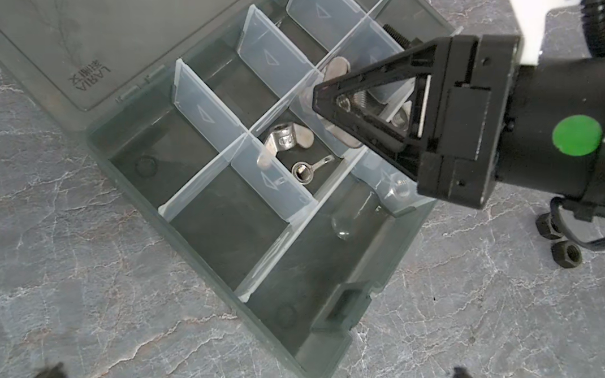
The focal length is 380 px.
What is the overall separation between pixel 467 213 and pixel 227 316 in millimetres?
232

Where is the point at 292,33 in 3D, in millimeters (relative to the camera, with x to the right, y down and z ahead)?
(-11, -133, 342)

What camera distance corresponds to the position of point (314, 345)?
25.9cm

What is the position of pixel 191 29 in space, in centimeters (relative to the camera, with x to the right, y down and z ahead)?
(-9.3, -12.5, 30.2)

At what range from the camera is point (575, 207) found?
0.181 metres

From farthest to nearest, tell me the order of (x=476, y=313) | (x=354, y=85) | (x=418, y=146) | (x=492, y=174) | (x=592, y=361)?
(x=592, y=361), (x=476, y=313), (x=354, y=85), (x=418, y=146), (x=492, y=174)

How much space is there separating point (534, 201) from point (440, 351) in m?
0.180

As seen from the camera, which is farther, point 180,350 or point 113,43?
point 113,43

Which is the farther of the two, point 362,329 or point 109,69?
point 362,329

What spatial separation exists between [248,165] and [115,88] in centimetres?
10.5

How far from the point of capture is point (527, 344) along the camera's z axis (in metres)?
0.348

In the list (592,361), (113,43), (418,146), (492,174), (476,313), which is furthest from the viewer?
(592,361)

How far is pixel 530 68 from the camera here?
0.177 meters

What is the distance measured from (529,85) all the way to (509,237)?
0.235m

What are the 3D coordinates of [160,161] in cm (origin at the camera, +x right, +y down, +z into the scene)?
(-10.4, -1.9, 26.4)

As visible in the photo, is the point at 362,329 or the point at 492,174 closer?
the point at 492,174

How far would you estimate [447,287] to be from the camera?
1.096 ft

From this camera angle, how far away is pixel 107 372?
22.2 cm

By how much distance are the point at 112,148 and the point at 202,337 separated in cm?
13.4

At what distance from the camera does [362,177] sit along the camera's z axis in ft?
1.056

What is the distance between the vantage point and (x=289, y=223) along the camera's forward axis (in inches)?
11.09

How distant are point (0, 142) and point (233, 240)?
0.559 feet

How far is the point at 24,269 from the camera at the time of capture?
0.713 feet
